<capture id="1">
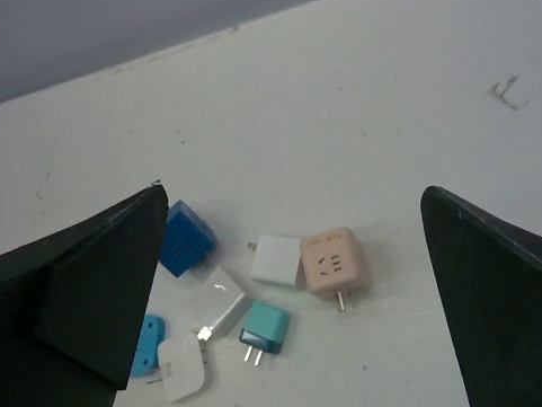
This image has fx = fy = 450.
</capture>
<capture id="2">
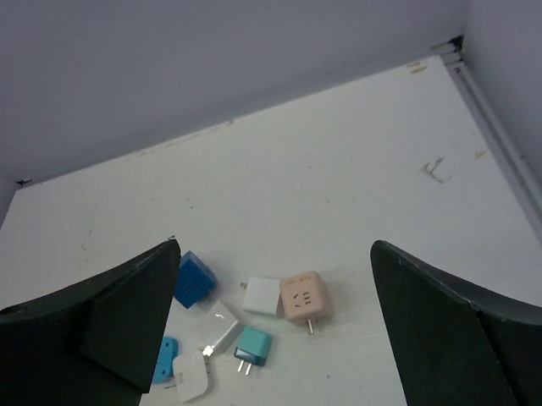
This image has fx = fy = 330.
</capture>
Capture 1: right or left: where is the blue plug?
Left
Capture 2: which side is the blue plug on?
Left
